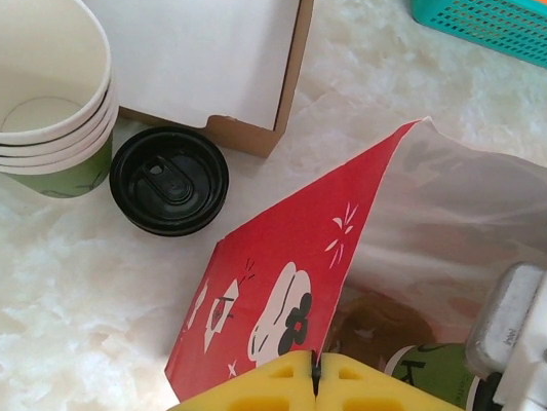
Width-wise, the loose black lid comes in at 0.09 m.
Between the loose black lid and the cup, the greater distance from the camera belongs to the loose black lid.
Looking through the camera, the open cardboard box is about 0.38 m away.
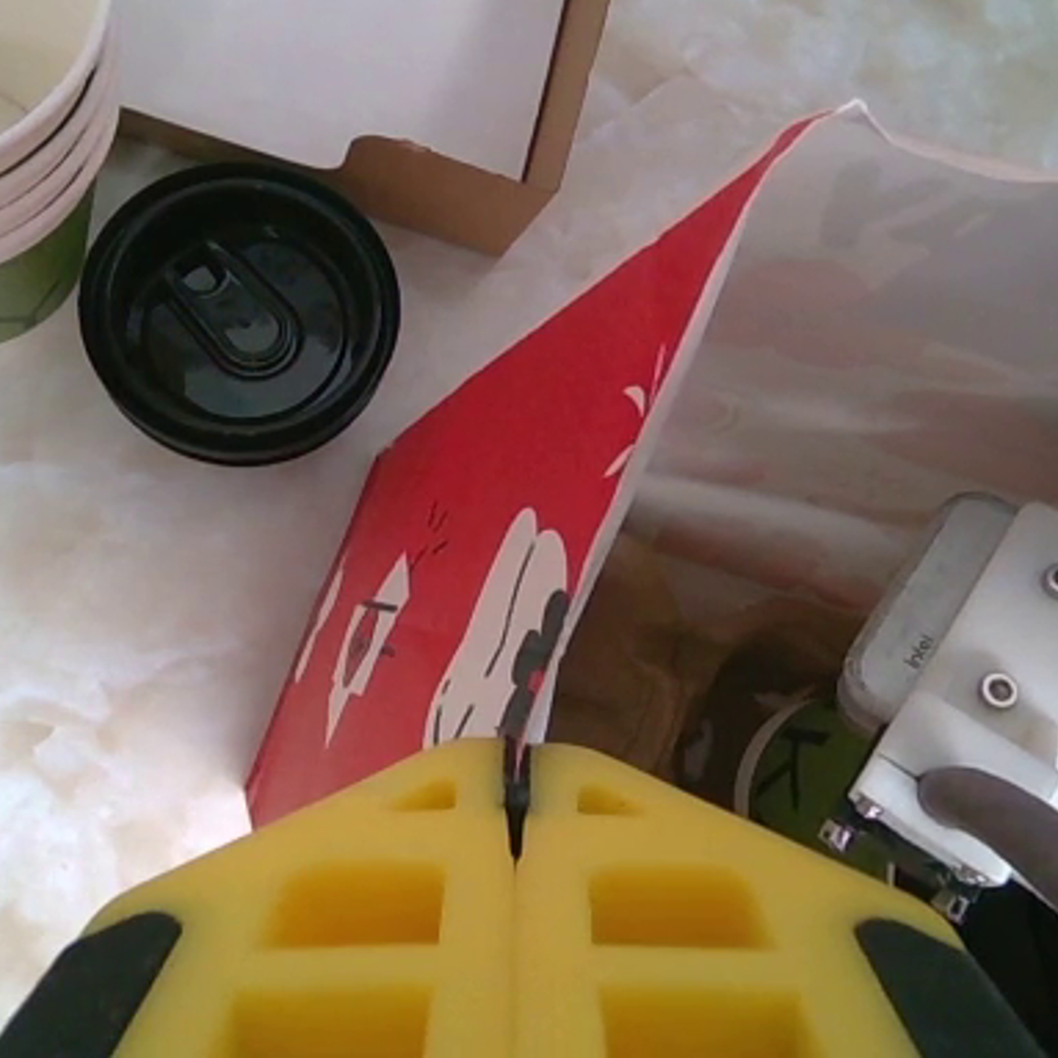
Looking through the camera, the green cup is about 0.30 m away.
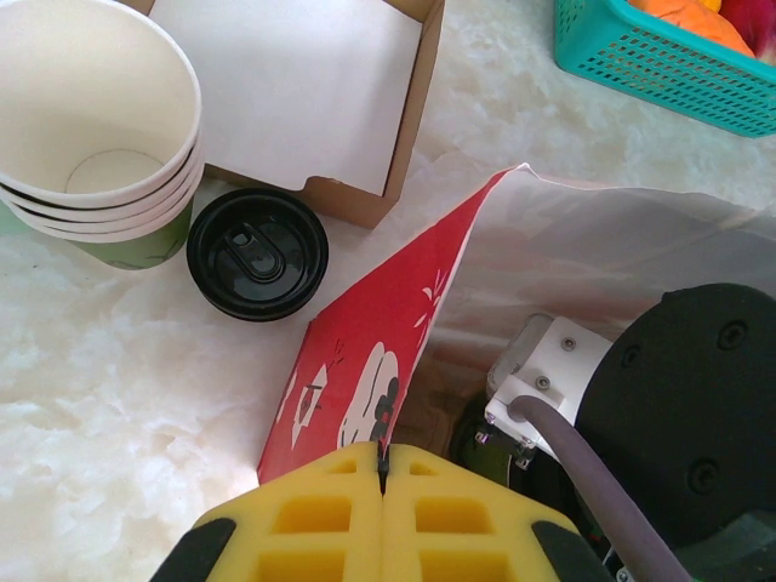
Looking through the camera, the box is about 0.37 m away.
